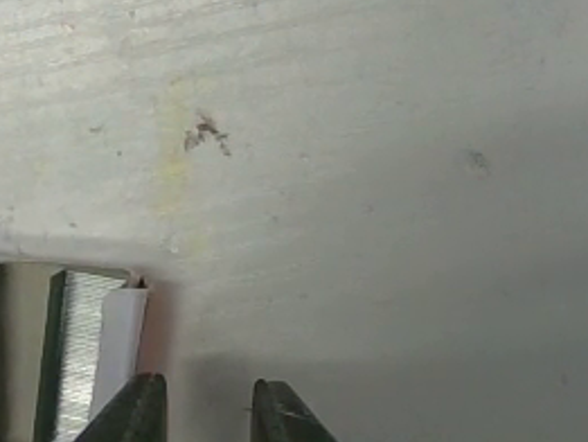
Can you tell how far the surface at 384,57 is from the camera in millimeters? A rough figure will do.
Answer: 151 mm
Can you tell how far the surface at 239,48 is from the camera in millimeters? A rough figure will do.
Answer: 152 mm
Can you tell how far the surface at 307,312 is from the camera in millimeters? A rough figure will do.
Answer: 157 mm
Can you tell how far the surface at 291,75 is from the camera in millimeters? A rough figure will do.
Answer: 152 mm
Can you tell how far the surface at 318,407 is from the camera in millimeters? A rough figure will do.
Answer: 159 mm
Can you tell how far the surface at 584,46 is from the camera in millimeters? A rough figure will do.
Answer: 149 mm
